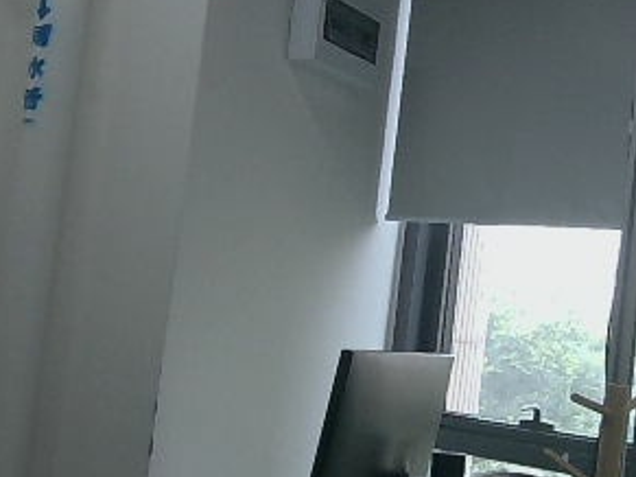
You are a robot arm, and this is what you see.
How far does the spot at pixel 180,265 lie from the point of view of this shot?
2.44 m
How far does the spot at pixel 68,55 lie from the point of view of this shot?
2.62 m
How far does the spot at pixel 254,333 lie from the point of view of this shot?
2.66 m
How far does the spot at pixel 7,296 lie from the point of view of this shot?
2.59 m
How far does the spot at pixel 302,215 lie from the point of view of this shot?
2.79 m
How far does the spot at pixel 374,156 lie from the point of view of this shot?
3.05 m
